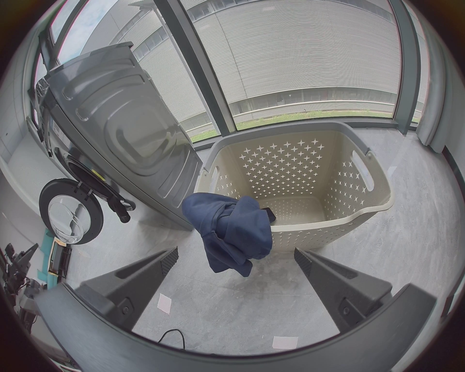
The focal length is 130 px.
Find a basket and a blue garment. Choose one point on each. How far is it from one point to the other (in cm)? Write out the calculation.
Basket: at (322, 182), depth ≈ 40.6 cm
Blue garment: at (235, 229), depth ≈ 18.9 cm
Difference in the image plane ≈ 33.6 cm
Depth difference = 40.6 - 18.9 = 21.7 cm
Straight-line distance = sqrt(difference in the image plane^2 + depth difference^2) = sqrt(33.6^2 + 21.7^2) = 40.0 cm
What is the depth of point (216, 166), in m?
0.360
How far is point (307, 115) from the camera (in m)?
0.783
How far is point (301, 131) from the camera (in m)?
0.295
